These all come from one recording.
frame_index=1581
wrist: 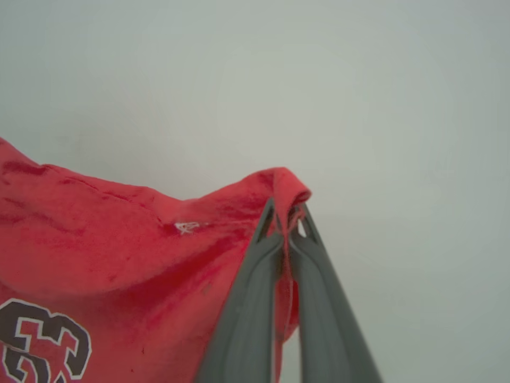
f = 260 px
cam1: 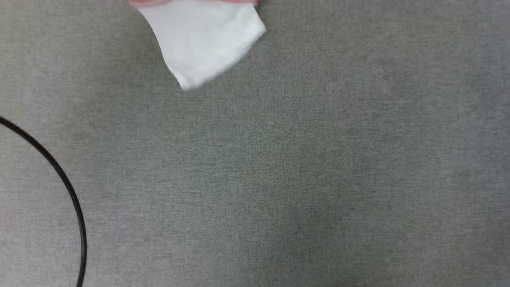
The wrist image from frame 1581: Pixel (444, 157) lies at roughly 30.6 centimeters from the camera.
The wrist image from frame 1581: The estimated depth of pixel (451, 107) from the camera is 29.4 centimeters.
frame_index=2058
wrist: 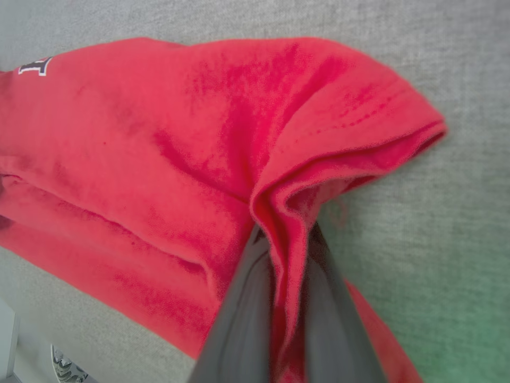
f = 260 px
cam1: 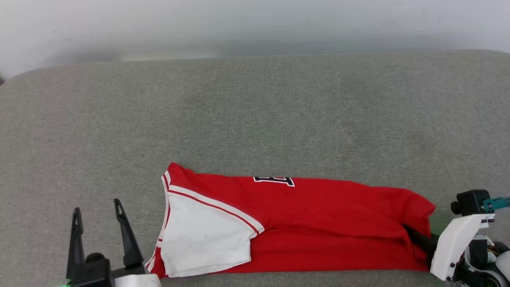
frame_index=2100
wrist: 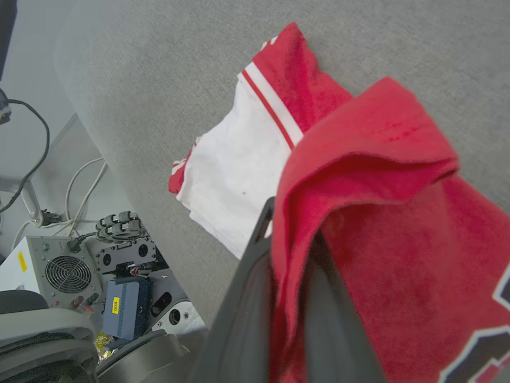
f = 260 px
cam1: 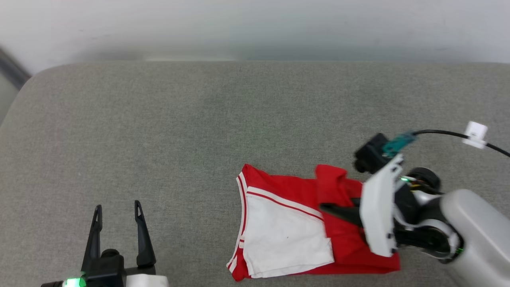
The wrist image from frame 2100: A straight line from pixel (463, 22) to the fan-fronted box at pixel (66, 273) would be 91.5 centimeters long.
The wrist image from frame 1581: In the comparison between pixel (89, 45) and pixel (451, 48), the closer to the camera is pixel (451, 48).
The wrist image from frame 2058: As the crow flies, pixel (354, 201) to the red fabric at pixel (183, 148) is 7.5 centimeters.
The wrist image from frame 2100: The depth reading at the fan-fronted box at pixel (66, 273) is 72.1 centimeters.
